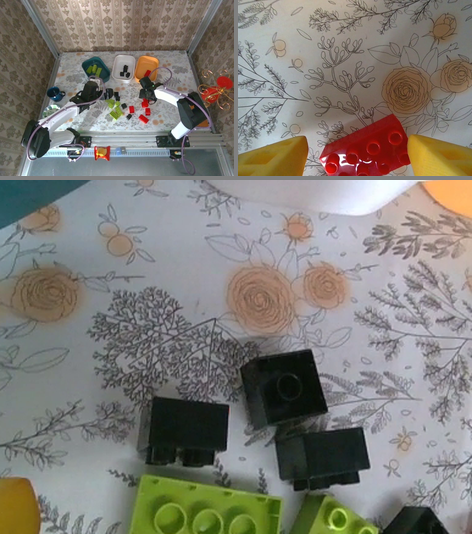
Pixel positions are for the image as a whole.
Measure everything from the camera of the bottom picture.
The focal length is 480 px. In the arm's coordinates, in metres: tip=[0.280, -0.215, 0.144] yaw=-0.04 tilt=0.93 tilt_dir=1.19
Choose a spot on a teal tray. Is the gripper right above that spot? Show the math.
Teal tray: pixel (17, 189)
Spot straight below the gripper: (156, 512)
Error right in the picture: about -0.070 m
Error up in the picture: about 0.115 m
Picture right, in the arm's axes = (cos(yaw), sin(yaw)) = (cos(-0.04), sin(-0.04)) = (0.999, -0.040)
Picture up, in the arm's axes = (-sin(yaw), cos(yaw)) = (0.040, 0.999)
Move = error right * picture right + error up * picture up = -0.070 * (0.999, -0.040) + 0.115 * (0.040, 0.999) = (-0.065, 0.118) m
Target = tip + move = (0.280, -0.215) + (-0.065, 0.118) = (0.215, -0.097) m
Length of the move = sqrt((-0.065)^2 + 0.118^2) = 0.135 m
Lined up (within 0.02 m)? 0.135 >= 0.02, so no
